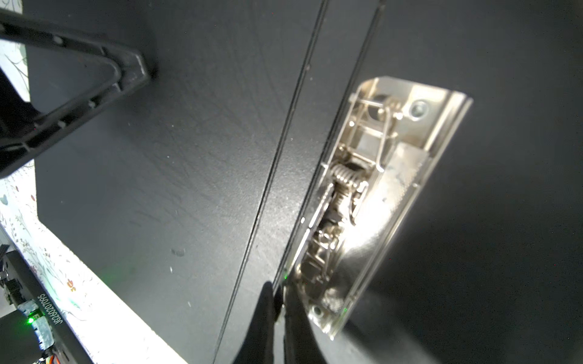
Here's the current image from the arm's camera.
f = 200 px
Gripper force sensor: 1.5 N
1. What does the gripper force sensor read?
The gripper force sensor reads 1.5 N.
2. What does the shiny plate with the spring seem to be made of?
Silvery metal
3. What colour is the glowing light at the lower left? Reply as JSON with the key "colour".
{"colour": "green"}
4. i need the depth for the metal clip at <379, 189>
No need to be exact.
Around 3 inches
5. Pixel <392, 122> — depth? No need to be exact.
Around 3 inches
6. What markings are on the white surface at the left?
Small coloured specks and splashes
